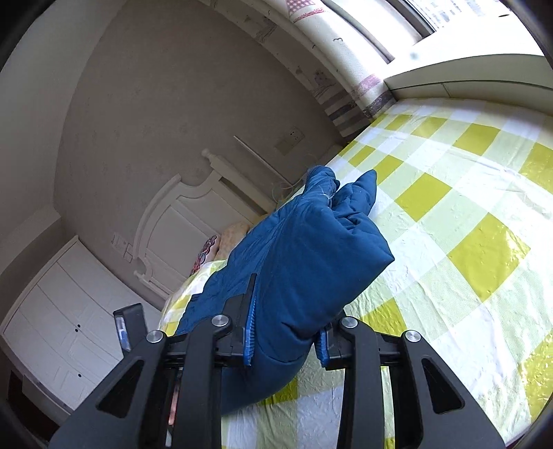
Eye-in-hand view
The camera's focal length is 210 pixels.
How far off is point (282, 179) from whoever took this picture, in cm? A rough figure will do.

125cm.

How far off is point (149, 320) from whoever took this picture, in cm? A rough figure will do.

188cm.

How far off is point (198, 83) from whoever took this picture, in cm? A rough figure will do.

100cm.

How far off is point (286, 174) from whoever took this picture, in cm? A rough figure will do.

126cm.

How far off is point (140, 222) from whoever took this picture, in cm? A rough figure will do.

150cm.

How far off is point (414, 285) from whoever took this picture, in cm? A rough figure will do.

14cm.

